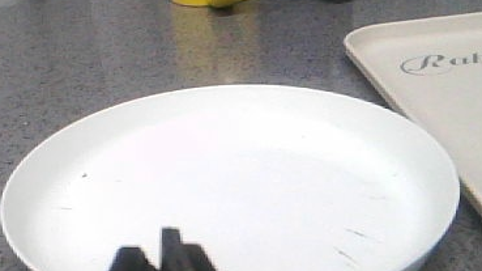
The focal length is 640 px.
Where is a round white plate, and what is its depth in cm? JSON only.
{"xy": [234, 191], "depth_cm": 28.9}
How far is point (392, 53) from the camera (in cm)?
41.9
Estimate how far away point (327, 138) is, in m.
0.318
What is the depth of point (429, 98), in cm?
35.0
